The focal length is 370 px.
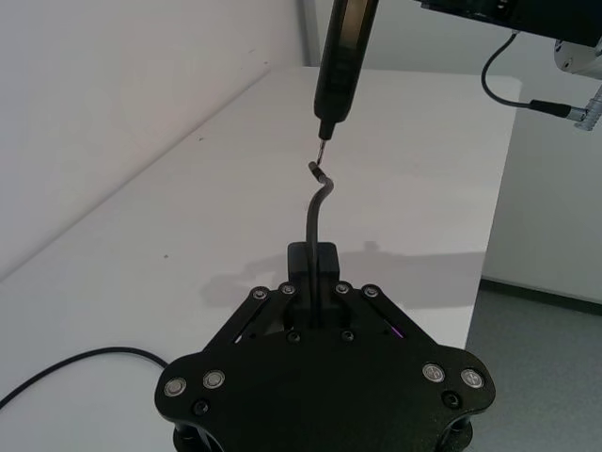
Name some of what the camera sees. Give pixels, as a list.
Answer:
- silver plug (564, 107)

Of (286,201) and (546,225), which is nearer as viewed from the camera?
(286,201)

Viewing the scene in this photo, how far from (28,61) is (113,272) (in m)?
0.252

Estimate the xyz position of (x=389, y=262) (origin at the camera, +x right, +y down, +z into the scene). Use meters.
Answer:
(0.090, 0.033, 0.380)

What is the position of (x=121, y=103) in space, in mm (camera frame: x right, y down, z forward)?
(-256, -181, 524)

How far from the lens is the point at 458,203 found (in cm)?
43.0

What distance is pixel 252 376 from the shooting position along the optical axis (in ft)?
0.323

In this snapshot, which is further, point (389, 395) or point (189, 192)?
point (189, 192)

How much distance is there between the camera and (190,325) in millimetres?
358

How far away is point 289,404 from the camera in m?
0.091

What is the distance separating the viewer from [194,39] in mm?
607

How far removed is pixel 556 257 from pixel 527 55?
57.5 cm

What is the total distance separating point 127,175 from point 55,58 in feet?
0.593

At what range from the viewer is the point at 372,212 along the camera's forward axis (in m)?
0.439

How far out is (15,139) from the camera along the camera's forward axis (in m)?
0.419

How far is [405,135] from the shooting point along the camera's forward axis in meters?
0.555

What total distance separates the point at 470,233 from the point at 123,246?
1.331 feet

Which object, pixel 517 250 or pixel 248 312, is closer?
pixel 248 312
